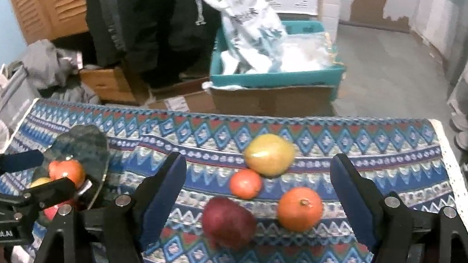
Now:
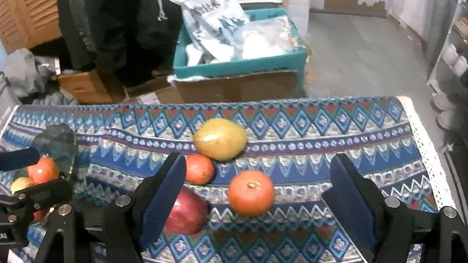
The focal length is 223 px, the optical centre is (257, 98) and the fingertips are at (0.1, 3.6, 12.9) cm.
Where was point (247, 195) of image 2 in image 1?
[298, 212]
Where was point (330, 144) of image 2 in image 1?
[369, 163]
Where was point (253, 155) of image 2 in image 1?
[298, 171]
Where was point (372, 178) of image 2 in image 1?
[405, 196]
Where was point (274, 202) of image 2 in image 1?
[319, 218]
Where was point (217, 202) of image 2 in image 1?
[263, 217]
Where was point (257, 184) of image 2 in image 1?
[309, 202]
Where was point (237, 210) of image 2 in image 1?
[283, 225]
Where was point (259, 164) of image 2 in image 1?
[304, 180]
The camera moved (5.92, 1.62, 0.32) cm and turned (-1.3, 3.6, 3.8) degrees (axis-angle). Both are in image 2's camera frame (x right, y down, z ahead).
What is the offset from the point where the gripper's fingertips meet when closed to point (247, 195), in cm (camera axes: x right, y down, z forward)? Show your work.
In image 1: (298, 212)
Lens distortion: too large to triangulate
Depth by eye ≈ 25.7 cm
Right of the camera ≈ -1.2 cm
Down from the camera ≈ 12.0 cm
Offset = (right, down, depth) - fingertips = (-1.2, 12.0, 25.7) - (0.1, 3.6, 12.9) = (-1.3, 8.4, 12.8) cm
Between the fingers? no
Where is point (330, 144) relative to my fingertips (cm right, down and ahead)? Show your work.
In image 1: (369, 163)
Lens distortion: too large to triangulate
Depth by eye ≈ 35.4 cm
Right of the camera ≈ 12.1 cm
Down from the camera ≈ 7.7 cm
Offset = (right, down, depth) - fingertips = (12.1, 7.7, 35.4) - (0.1, 3.6, 12.9) = (12.0, 4.1, 22.5) cm
Between the fingers? no
